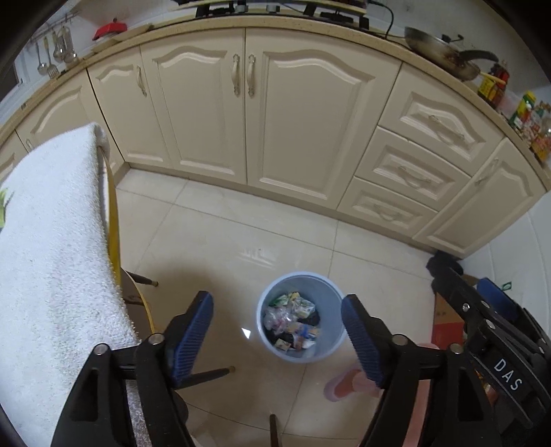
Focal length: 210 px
The spot at pixel (391, 220) and the spot at pixel (280, 415): which is further from the camera?
the spot at pixel (391, 220)
distance the spot at pixel (156, 316) and the spot at pixel (315, 381)
Don't use digits.
sixty-four centimetres
Tell me the distance between the camera and the spot at pixel (156, 316). Don't use digits.
seventy-one centimetres
Which one is more in the foreground, the spot at pixel (393, 261) or the spot at pixel (420, 153)?
the spot at pixel (420, 153)
Depth estimate for the spot at pixel (435, 250), please. Don't use digits.
ninety centimetres
Depth estimate for the spot at pixel (315, 381), please. Don't use digits.
sixty-six centimetres
